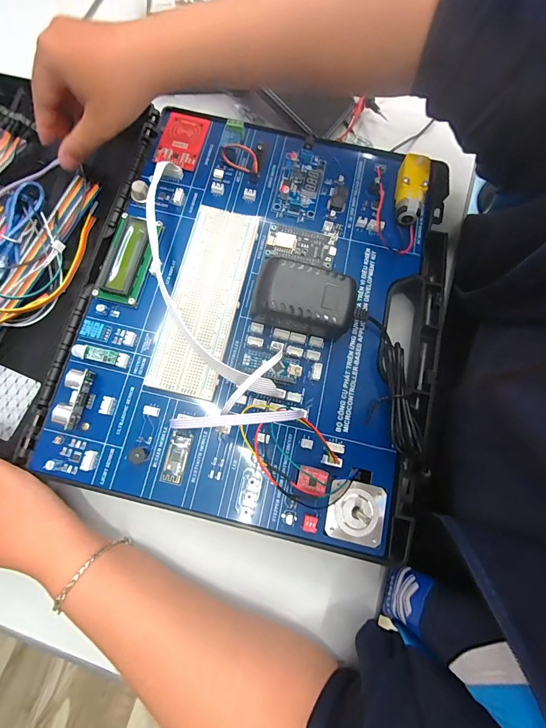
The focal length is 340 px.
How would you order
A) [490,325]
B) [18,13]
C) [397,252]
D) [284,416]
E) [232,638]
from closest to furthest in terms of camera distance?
[284,416] → [232,638] → [490,325] → [397,252] → [18,13]

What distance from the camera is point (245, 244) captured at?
0.948 ft

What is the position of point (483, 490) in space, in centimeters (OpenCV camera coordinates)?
(14.6, 8.6, 25.1)

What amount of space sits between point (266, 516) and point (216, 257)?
210 millimetres

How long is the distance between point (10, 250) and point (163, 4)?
0.321 meters

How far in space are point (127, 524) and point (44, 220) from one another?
0.285 metres

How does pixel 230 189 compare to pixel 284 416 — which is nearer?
pixel 284 416

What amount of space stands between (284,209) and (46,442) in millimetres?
277

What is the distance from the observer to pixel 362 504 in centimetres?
26.0

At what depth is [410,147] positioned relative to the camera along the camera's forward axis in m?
0.358

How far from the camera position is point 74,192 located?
310mm

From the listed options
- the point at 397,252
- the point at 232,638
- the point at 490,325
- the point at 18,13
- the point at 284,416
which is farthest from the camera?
the point at 18,13

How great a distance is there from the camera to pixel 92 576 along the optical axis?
224 millimetres

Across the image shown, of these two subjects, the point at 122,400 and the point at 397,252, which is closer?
the point at 122,400

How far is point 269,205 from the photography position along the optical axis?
30.7 cm

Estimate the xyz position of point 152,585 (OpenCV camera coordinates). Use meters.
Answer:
(-0.084, 0.151, 0.238)

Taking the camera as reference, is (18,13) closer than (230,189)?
No

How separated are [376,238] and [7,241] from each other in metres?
0.339

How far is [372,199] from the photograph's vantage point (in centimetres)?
31.5

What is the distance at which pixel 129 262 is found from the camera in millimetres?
278

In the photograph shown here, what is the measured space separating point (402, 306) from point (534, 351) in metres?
0.134

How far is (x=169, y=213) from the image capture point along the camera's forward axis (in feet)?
0.982

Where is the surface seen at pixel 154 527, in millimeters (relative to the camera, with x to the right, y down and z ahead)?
(-101, 136, 290)
